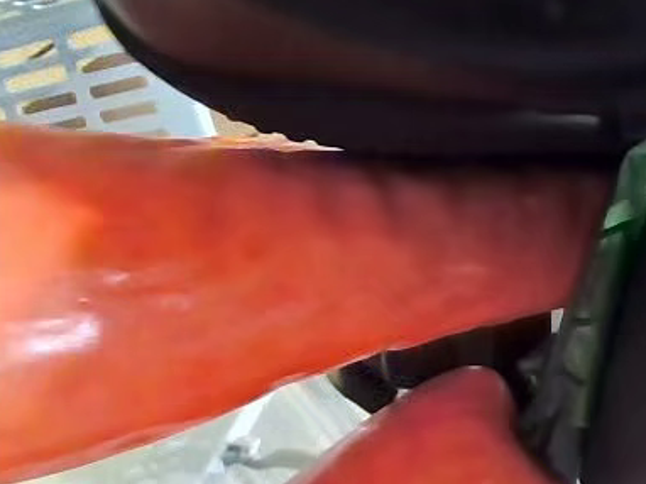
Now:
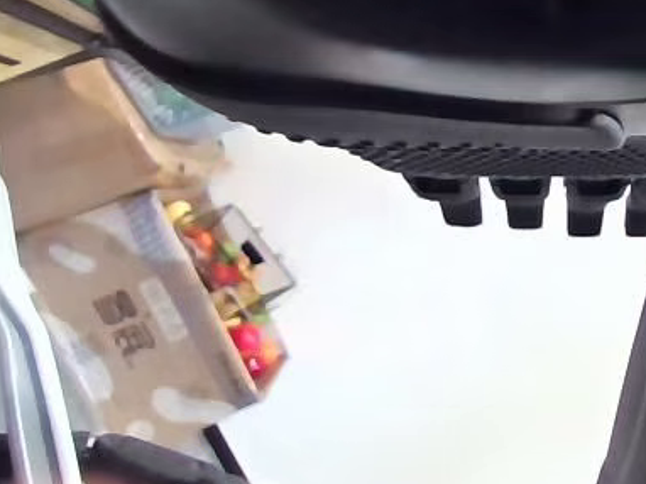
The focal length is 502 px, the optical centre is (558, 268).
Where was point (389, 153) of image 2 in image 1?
on the gripper
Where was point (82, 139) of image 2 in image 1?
hidden
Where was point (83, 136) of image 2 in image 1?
hidden
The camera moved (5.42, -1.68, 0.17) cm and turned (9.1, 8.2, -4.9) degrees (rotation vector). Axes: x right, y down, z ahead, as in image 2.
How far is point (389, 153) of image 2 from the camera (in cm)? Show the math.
In image 1: it moves with the camera, so can't triangulate
Estimated depth ~ 7.0 cm
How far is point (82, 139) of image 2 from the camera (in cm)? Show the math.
In image 1: hidden, so can't triangulate
Estimated depth ~ 100.5 cm
